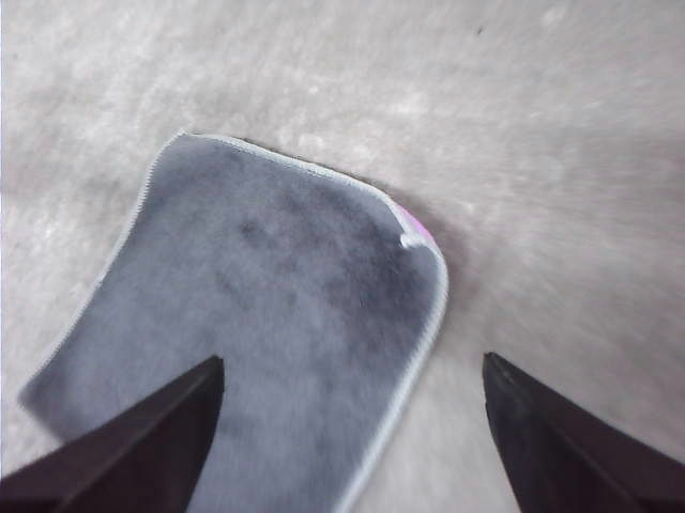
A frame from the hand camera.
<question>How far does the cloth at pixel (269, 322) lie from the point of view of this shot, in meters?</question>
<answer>The camera sees the cloth at pixel (269, 322) at a depth of 0.275 meters.</answer>
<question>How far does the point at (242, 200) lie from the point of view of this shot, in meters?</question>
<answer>The camera sees the point at (242, 200) at a depth of 0.320 meters.</answer>
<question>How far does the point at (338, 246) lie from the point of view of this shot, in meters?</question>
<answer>The camera sees the point at (338, 246) at a depth of 0.271 meters.</answer>
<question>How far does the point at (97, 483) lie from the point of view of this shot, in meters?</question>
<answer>The camera sees the point at (97, 483) at a depth of 0.072 meters.</answer>
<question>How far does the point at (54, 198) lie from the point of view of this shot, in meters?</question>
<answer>The camera sees the point at (54, 198) at a depth of 0.433 meters.</answer>
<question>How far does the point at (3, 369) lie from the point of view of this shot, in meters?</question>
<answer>The camera sees the point at (3, 369) at a depth of 0.377 meters.</answer>
